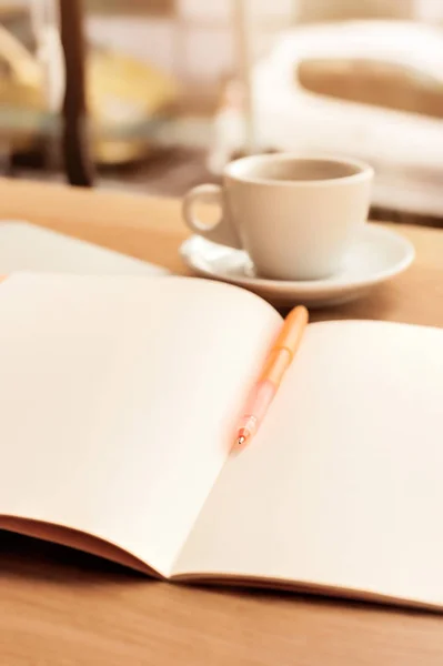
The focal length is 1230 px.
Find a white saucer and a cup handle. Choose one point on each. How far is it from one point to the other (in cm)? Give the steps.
White saucer: pixel (333, 290), depth ≈ 75.5 cm
Cup handle: pixel (220, 225), depth ≈ 81.2 cm
Gap across the image ≈ 8.3 cm
Depth gap = 81.2 - 75.5 = 5.7 cm
Straight-line distance = sqrt(gap across the image^2 + depth gap^2) = sqrt(8.3^2 + 5.7^2) = 10.1 cm
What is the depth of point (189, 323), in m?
0.670
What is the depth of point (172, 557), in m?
0.545
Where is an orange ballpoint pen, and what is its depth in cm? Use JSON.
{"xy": [272, 374], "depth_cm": 64.6}
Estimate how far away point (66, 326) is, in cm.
65.8
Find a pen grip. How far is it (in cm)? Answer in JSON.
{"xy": [260, 400], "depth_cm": 62.7}
